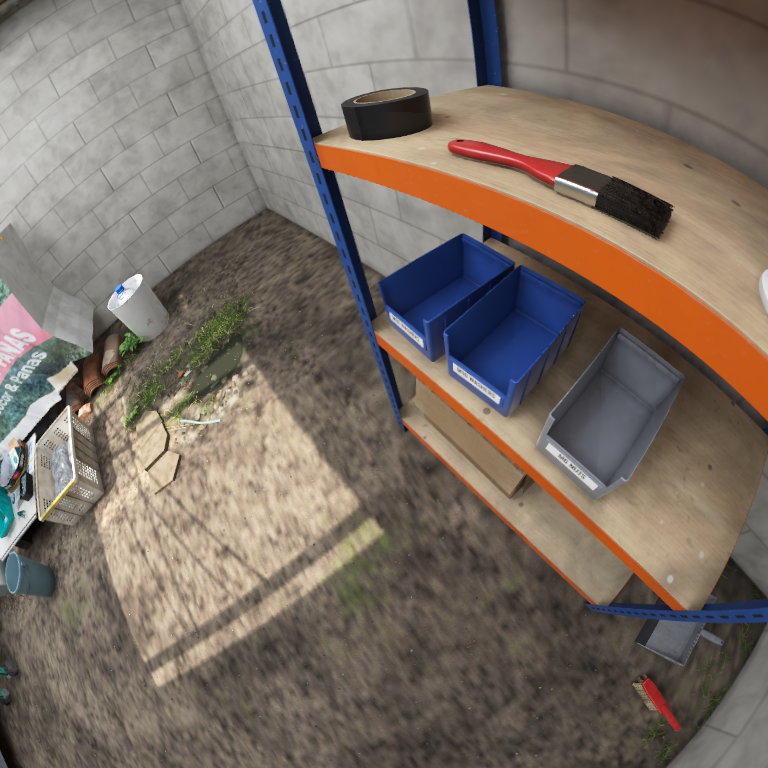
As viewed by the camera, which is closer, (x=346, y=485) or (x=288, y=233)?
(x=346, y=485)

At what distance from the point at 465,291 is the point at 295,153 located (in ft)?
4.272

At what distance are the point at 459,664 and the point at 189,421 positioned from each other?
1405mm

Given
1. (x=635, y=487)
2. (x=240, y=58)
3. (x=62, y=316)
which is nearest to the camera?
(x=635, y=487)

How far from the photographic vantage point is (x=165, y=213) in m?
1.865

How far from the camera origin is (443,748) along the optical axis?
59.4 centimetres

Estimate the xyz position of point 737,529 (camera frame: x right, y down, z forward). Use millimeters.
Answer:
(656, 270, 358)

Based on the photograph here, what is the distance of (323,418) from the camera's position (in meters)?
1.272

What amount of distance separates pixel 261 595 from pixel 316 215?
1.834m

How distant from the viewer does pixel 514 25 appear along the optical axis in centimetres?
36.8

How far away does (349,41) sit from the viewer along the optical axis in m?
0.658

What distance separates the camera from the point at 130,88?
113.2 cm

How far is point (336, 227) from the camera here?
0.529 metres

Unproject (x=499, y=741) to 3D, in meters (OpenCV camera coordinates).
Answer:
(0.335, 1.036, 0.576)

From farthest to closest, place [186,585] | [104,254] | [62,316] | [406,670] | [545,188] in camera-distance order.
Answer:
[104,254], [62,316], [186,585], [406,670], [545,188]

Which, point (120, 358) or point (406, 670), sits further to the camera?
point (120, 358)

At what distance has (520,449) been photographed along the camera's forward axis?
0.551 meters

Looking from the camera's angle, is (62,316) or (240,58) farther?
(62,316)

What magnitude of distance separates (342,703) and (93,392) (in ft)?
7.155

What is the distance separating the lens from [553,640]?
0.725 meters

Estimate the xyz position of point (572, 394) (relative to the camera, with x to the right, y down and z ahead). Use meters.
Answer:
(0.296, 0.017, 0.490)

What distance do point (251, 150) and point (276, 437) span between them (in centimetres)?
188.1

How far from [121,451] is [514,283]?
1.832m
